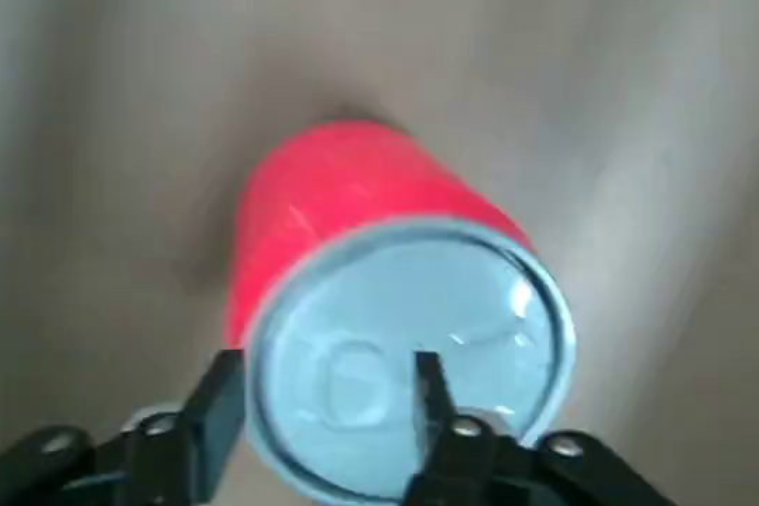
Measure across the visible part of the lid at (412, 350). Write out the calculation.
Physical size ≈ 16.7 cm
Edge pixels: (248, 426), (555, 286)
Apparent size = √((555 - 248)² + (426 - 286)²) = 337 px
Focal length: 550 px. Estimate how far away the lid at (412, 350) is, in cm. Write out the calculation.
Distance from the camera = focal length × physical size / apparent size = 550 × 16.7 / 337 = 27.3 cm
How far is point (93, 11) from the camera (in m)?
0.39
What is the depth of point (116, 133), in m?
0.42
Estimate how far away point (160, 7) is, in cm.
39.6
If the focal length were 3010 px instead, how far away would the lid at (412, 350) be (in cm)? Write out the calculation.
Distance from the camera = focal length × physical size / apparent size = 3010 × 16.7 / 337 = 149.2 cm
